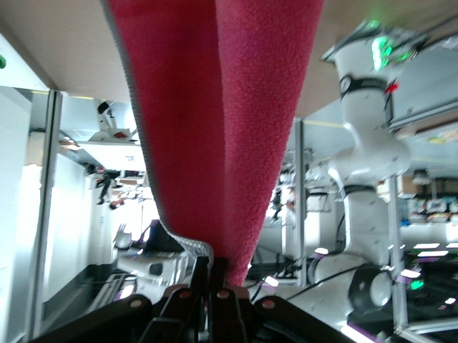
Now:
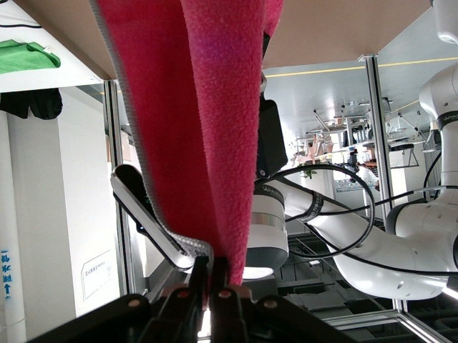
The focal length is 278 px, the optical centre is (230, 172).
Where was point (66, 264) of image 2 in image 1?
out of view
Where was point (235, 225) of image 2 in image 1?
moved
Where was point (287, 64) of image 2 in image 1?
hidden
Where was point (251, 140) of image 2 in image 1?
moved
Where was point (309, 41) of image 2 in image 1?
hidden
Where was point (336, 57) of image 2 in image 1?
hidden
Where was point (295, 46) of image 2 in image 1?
hidden
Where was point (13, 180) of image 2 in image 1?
out of view
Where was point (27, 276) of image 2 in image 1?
out of view
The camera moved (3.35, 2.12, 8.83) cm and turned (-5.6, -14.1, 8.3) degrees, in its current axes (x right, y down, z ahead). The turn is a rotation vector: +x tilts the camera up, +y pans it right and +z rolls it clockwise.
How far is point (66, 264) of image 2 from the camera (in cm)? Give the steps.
Same point in image 1: out of view, so can't triangulate
Depth ≈ 225.6 cm
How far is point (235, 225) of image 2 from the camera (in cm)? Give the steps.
Same point in image 1: it moved, so can't triangulate
Depth ≈ 15.1 cm
